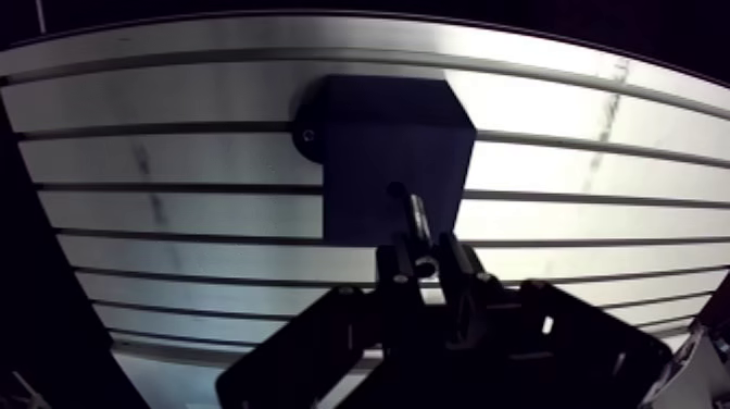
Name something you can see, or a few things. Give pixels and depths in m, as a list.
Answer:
- dark square block (391, 143): 0.198 m
- round screwed-down ear (309, 138): 0.258 m

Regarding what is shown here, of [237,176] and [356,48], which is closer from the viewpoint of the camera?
[356,48]

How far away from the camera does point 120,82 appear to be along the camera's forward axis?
24.0cm

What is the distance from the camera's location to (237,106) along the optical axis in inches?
10.11

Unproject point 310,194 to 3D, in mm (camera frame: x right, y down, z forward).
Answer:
(-28, -11, 302)

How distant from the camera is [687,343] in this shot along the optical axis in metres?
0.465

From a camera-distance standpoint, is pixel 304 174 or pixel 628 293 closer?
pixel 304 174

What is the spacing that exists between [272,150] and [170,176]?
0.270 ft

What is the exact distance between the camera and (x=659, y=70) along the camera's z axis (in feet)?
0.772

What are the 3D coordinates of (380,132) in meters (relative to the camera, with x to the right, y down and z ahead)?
(0.015, -0.036, 0.195)

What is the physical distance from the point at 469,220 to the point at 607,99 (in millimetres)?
144

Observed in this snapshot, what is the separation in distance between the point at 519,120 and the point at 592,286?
227 millimetres

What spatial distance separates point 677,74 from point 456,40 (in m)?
0.188

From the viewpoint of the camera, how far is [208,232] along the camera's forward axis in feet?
1.053

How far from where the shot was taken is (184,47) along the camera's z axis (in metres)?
0.231

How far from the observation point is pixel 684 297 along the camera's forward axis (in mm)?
413

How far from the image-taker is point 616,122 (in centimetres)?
26.3

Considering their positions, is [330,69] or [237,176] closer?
[330,69]
